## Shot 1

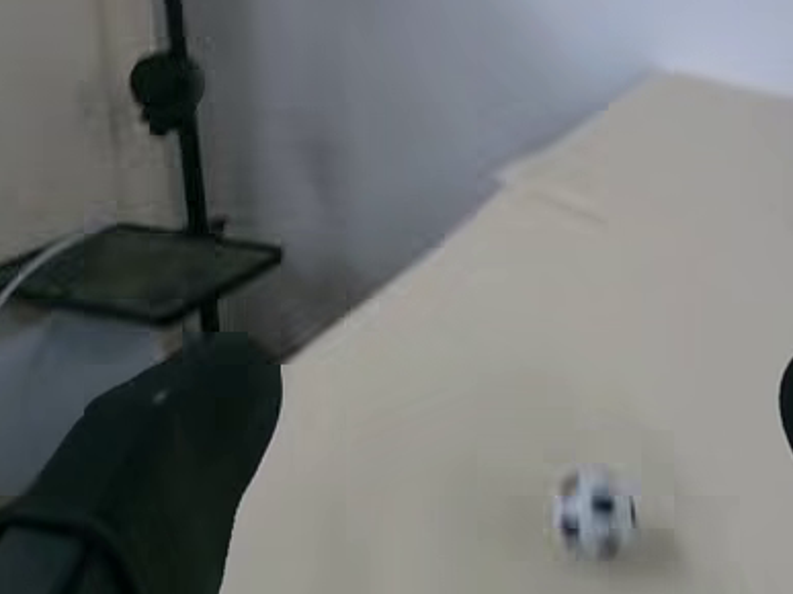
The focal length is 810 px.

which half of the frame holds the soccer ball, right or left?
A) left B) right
B)

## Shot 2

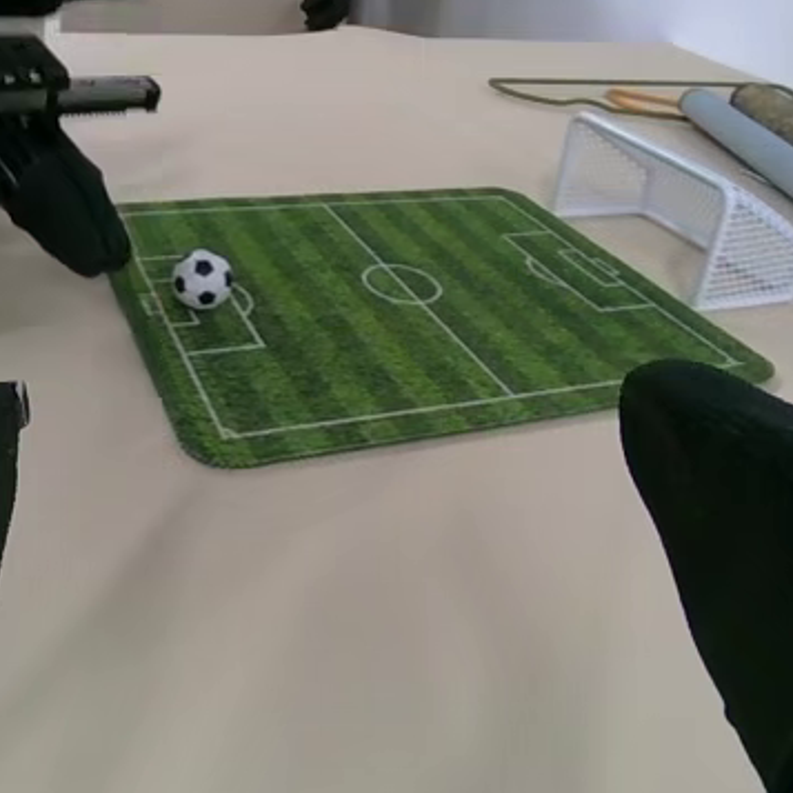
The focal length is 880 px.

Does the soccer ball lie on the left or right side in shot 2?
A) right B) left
B)

